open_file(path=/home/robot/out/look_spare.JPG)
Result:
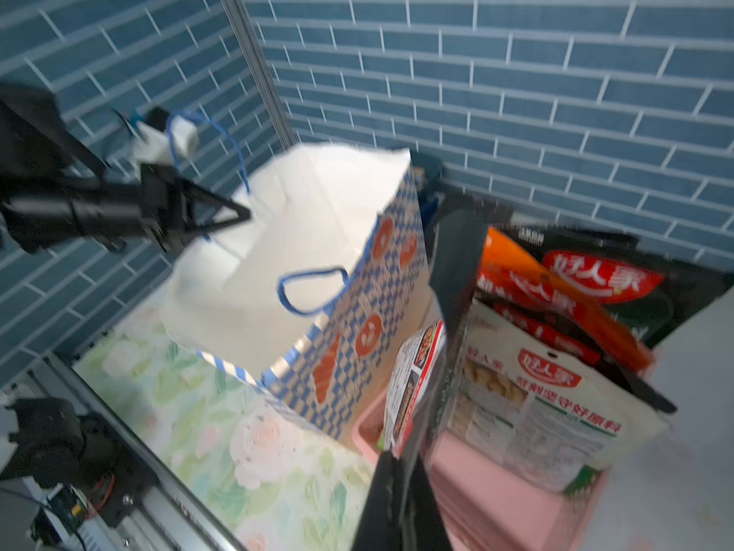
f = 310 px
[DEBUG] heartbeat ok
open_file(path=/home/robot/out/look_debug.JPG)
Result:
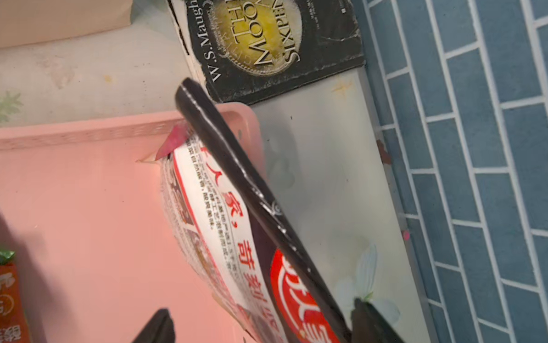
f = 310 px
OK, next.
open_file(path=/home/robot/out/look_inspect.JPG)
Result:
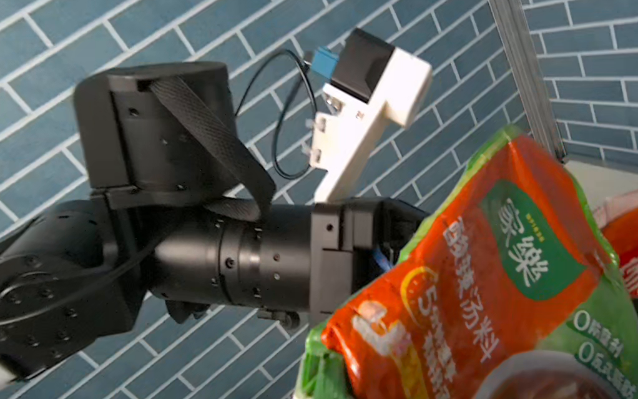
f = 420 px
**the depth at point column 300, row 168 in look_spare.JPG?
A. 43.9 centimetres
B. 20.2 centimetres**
A. 43.9 centimetres

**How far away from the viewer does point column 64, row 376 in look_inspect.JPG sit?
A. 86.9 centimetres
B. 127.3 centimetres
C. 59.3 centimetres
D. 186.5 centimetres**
C. 59.3 centimetres

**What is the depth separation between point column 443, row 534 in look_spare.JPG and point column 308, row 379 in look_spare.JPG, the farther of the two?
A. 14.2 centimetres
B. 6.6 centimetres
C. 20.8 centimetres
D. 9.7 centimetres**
C. 20.8 centimetres

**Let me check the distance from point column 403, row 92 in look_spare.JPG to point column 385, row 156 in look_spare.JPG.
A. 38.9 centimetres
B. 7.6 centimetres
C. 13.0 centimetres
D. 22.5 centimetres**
A. 38.9 centimetres

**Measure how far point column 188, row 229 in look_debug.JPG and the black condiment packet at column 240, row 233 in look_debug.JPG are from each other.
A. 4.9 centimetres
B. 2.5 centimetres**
A. 4.9 centimetres

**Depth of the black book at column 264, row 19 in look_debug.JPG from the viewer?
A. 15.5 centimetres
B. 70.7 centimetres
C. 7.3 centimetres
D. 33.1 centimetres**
D. 33.1 centimetres

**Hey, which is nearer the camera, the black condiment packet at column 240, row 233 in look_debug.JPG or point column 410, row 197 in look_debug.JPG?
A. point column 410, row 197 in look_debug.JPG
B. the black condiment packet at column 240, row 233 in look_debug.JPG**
B. the black condiment packet at column 240, row 233 in look_debug.JPG

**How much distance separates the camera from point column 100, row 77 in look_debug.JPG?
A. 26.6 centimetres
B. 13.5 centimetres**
A. 26.6 centimetres

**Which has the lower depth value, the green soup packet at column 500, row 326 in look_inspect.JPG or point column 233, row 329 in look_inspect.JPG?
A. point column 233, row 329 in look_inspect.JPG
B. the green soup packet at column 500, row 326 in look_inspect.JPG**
B. the green soup packet at column 500, row 326 in look_inspect.JPG

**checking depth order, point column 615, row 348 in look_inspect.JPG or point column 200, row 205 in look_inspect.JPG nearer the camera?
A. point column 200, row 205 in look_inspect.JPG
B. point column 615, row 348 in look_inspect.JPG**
B. point column 615, row 348 in look_inspect.JPG

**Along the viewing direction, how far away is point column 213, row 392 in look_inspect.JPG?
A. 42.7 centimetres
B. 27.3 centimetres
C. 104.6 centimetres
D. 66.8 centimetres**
D. 66.8 centimetres

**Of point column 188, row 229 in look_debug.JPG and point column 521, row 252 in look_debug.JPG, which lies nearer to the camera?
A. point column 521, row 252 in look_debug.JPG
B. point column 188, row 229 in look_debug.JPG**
B. point column 188, row 229 in look_debug.JPG

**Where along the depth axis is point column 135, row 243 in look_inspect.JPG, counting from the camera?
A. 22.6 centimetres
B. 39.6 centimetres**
A. 22.6 centimetres

